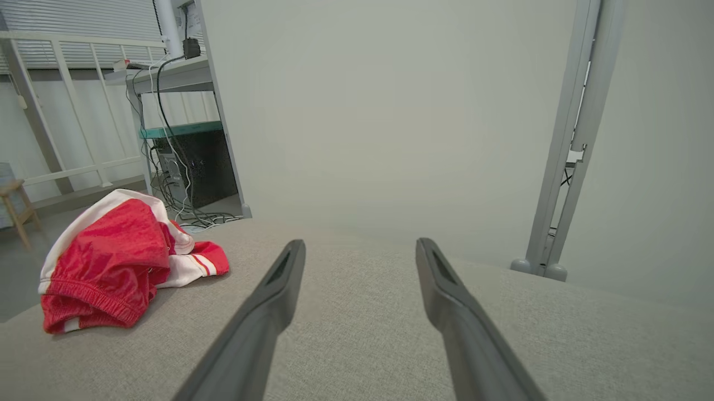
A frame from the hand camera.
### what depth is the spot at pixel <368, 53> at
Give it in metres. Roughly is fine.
Maybe 0.64 metres.

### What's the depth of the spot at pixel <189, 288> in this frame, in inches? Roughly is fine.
That's 14 inches.

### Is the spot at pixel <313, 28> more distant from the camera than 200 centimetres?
No.

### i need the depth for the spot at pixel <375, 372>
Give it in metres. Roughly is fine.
Its depth is about 0.24 metres.

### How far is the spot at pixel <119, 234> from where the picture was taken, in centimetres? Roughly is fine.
It's 34 centimetres away.

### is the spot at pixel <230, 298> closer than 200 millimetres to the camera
No.

